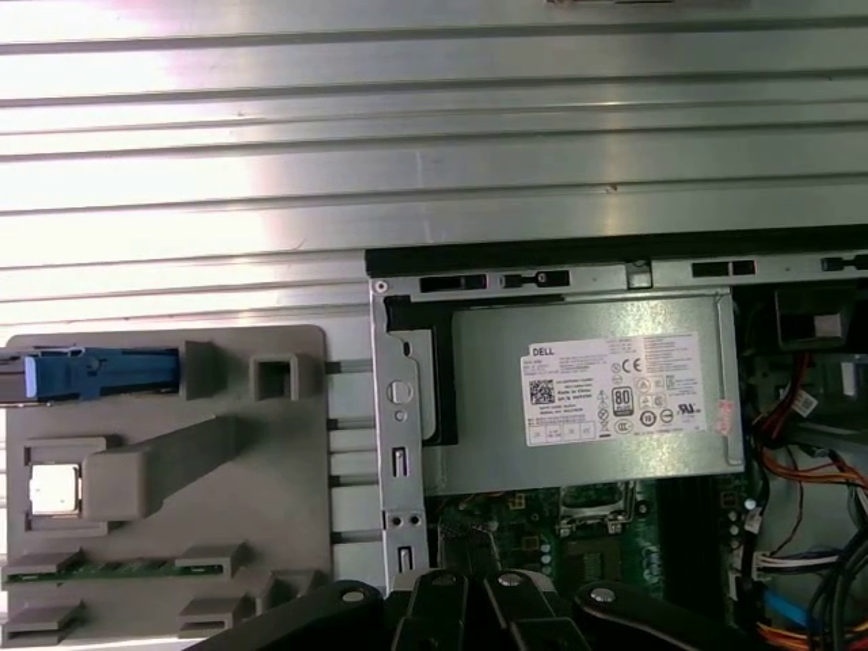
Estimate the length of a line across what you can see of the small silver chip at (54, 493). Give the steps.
True span ≈ 3.3 cm
Opposite edges: (54, 464), (54, 514)
Span in pixels = 514 − 464 = 50 px
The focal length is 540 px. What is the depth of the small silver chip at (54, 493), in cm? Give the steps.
Depth = focal length × true span ÷ span in pixels = 540 × 3.3 ÷ 50 = 35.6 cm
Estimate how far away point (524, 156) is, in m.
0.387
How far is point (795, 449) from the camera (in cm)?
35.2
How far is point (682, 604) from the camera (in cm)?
36.1
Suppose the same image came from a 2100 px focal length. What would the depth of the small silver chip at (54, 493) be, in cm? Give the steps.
Depth = focal length × true span ÷ span in pixels = 2100 × 3.3 ÷ 50 = 138.6 cm
